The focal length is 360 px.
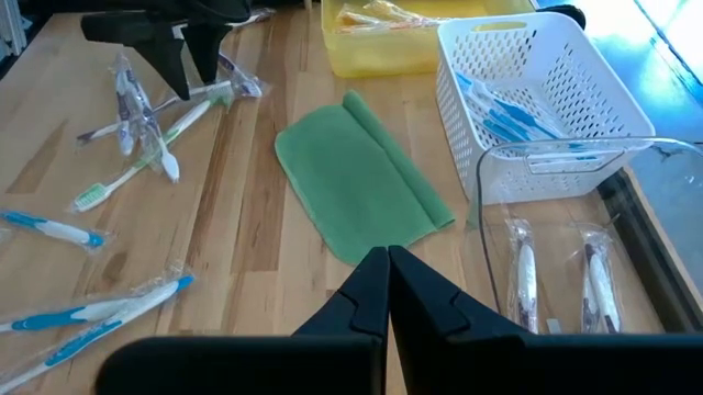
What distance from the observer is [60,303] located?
1.003 feet

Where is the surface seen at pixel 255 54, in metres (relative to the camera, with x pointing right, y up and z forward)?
(-0.143, 0.197, 0.490)

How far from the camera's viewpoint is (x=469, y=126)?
0.972ft

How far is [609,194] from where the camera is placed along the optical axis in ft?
1.121

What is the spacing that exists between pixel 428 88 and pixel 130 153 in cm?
35.7

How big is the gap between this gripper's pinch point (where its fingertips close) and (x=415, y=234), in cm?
22.5

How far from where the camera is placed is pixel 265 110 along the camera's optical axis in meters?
0.430

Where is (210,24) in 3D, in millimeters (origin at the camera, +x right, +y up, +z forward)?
(-163, 190, 389)

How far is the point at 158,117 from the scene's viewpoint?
1.396 feet

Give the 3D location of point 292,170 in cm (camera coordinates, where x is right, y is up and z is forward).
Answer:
(-6.9, 2.8, 37.6)

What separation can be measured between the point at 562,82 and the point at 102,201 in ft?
1.659

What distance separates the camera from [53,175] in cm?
38.3

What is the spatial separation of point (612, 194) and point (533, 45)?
0.187 metres

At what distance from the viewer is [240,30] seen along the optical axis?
0.522 metres

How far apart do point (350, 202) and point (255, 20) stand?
1.184ft

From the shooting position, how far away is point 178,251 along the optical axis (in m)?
0.331

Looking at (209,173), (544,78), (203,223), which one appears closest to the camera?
(203,223)

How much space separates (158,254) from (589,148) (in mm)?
377

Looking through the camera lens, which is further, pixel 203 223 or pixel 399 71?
pixel 399 71

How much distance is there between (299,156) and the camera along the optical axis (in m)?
0.384

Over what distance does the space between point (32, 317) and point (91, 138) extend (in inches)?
8.18

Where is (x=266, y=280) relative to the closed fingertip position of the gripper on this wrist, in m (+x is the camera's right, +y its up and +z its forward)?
(-0.092, -0.055, 0.205)

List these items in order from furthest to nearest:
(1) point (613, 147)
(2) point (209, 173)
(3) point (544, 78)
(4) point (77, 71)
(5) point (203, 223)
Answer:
1. (4) point (77, 71)
2. (3) point (544, 78)
3. (2) point (209, 173)
4. (5) point (203, 223)
5. (1) point (613, 147)

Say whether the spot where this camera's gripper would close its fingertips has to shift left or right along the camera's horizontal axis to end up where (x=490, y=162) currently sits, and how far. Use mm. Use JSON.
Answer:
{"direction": "right", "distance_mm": 91}

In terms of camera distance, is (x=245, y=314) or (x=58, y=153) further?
(x=58, y=153)

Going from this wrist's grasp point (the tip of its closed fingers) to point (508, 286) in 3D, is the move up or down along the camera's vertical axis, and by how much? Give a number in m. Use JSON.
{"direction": "down", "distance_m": 0.059}

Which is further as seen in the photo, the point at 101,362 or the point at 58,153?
the point at 58,153
